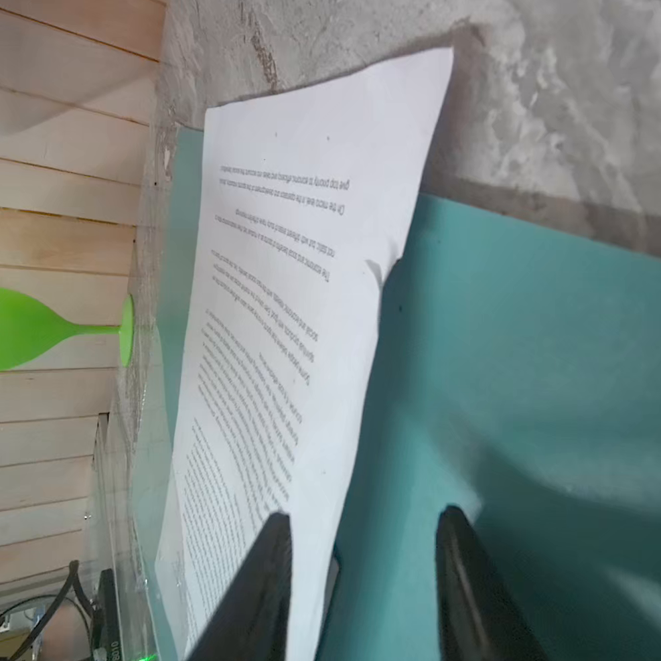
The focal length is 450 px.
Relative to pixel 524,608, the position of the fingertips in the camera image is higher.
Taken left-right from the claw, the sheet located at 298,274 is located 2 cm to the left.
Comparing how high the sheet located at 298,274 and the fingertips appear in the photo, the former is higher.
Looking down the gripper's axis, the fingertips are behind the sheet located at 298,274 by 9 cm.
